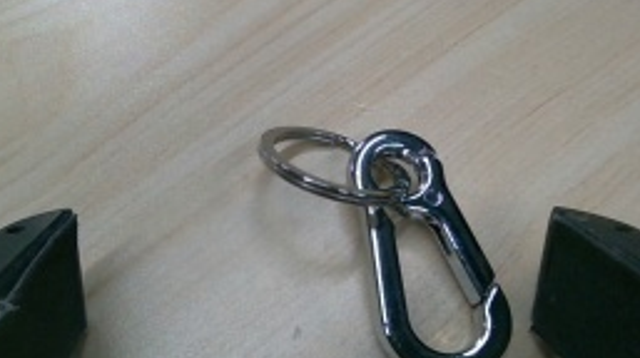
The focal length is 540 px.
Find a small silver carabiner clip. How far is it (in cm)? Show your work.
Position in the image: (422, 205)
Opposite edges: (374, 267), (479, 246)
Apparent size = √((479 − 374)² + (267 − 246)²) = 107 px
Actual size ≈ 2.0 cm
Depth = focal length × actual size / apparent size = 540 × 2.0 / 107 = 10.1 cm
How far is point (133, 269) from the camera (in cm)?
10.4
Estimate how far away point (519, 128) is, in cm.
12.1
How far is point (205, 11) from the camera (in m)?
0.14
